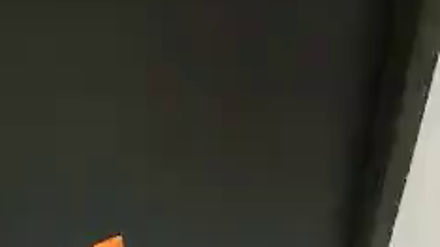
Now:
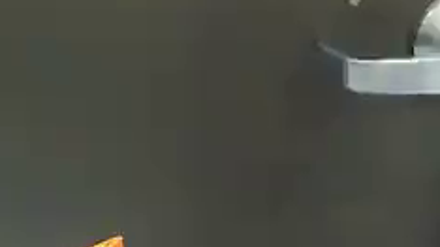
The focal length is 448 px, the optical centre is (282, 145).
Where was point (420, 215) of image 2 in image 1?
out of view
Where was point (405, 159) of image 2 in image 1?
out of view
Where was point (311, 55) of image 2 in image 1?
out of view
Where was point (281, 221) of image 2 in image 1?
out of view
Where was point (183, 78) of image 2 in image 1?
out of view
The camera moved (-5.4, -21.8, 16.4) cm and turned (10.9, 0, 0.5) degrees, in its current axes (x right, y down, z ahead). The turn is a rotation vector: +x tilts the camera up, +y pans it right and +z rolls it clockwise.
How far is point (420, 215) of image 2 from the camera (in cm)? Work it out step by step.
In image 1: out of view, so can't triangulate
Estimated depth ≈ 44.2 cm
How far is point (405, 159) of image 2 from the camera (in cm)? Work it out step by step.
In image 1: out of view, so can't triangulate
Estimated depth ≈ 41.1 cm
